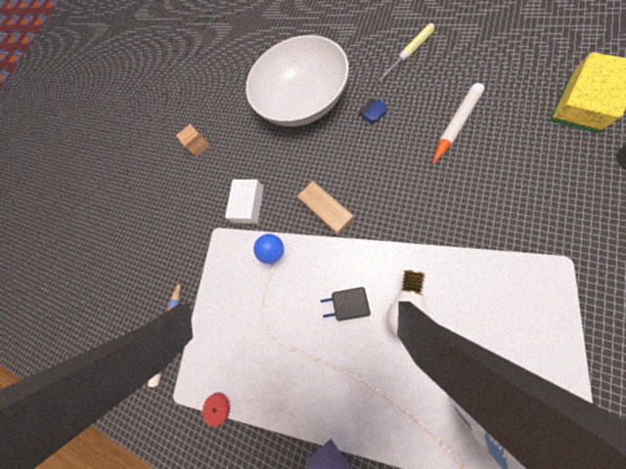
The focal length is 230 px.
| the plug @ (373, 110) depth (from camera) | 354 mm |
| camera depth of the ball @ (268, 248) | 297 mm |
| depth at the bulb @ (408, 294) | 255 mm |
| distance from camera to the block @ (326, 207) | 320 mm |
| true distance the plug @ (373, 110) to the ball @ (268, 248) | 267 mm |
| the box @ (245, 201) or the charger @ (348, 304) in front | the charger |
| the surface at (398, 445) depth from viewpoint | 251 mm |
